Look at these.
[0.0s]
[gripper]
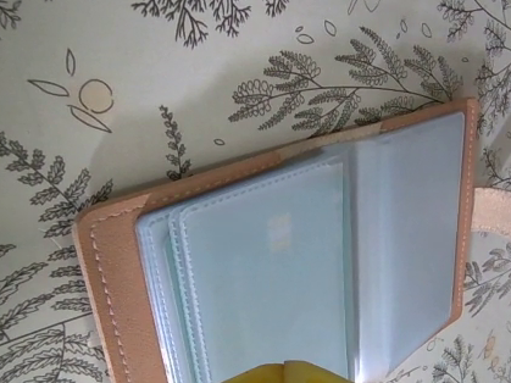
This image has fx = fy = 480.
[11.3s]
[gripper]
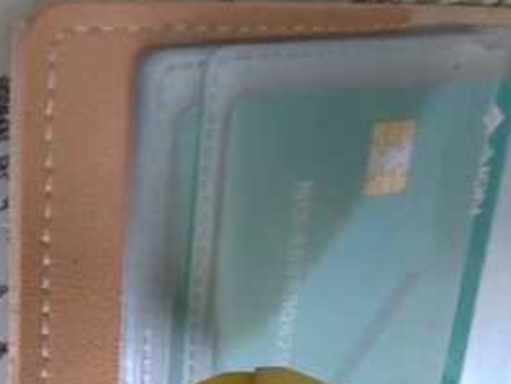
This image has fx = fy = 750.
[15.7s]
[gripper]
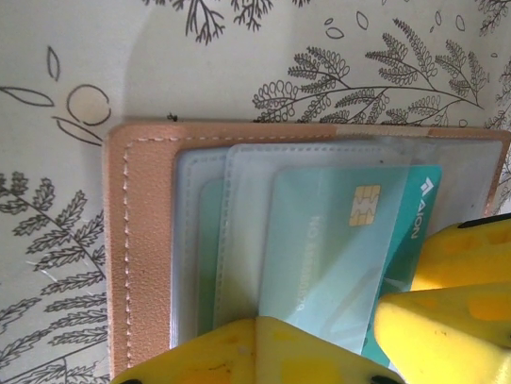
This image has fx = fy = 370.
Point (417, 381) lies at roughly 0.094m from the camera.
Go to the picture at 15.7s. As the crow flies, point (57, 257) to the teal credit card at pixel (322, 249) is 0.064m.
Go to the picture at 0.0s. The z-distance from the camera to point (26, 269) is 0.105m.
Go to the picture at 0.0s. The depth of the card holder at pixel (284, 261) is 0.138m.
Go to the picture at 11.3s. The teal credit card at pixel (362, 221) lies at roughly 0.119m from the camera.
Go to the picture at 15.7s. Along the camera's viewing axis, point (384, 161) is 0.106m out.
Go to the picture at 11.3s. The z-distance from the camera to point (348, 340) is 0.127m.
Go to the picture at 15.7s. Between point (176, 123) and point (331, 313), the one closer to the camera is point (176, 123).
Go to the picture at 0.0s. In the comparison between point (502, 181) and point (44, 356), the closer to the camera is point (44, 356).
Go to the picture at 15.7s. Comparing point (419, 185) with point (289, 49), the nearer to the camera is point (289, 49).
